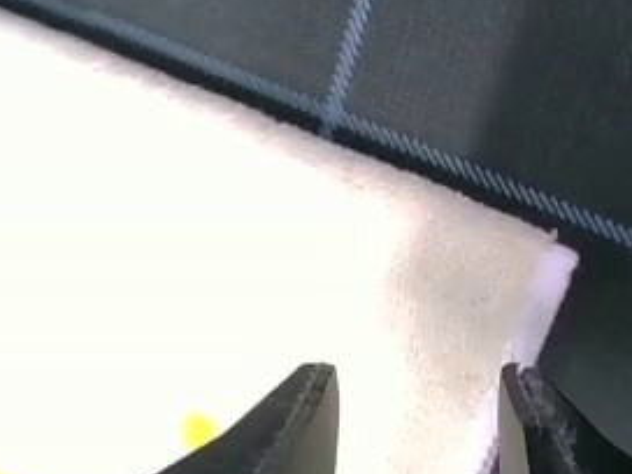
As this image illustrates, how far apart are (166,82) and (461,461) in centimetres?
9.2

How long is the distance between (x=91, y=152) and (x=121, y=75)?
1.8 centimetres

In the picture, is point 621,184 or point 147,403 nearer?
point 621,184

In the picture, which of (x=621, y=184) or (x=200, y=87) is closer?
(x=621, y=184)

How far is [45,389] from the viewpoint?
215mm

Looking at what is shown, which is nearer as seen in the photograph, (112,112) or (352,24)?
(352,24)

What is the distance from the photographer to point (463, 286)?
160 mm

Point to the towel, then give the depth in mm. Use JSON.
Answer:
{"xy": [33, 233], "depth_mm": 206}

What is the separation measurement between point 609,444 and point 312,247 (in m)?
0.082

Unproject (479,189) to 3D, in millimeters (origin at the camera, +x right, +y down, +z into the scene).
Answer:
(29, -8, 160)

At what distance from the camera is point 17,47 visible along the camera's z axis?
0.195m

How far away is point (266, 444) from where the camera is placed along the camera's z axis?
104mm

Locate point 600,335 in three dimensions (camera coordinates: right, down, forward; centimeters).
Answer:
(5.1, 1.8, 15.7)

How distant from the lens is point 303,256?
17.6 cm

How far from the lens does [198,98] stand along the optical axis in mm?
179

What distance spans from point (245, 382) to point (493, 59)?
81 mm

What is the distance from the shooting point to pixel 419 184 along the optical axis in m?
0.164

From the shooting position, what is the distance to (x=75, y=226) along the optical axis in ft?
0.655
